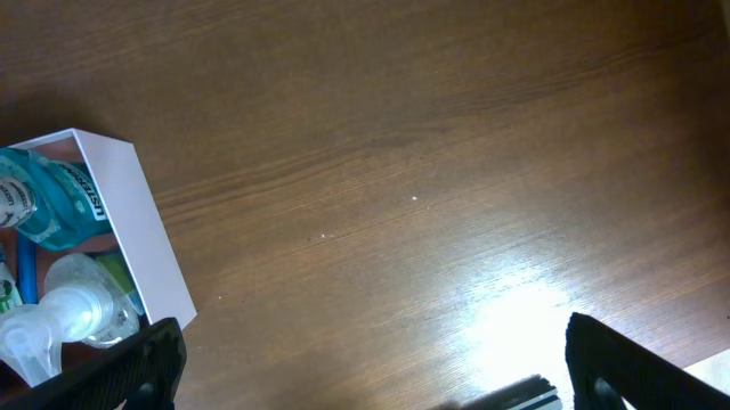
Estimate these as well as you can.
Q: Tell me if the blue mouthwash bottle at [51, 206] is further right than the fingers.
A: No.
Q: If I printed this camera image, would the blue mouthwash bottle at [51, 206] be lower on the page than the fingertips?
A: No.
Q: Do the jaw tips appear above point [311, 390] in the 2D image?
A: Yes.
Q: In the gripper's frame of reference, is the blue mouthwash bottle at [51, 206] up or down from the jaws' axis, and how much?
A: Shift 1.3 inches down.
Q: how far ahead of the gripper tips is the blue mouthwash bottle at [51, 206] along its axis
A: Roughly 5.9 inches ahead of the tips.
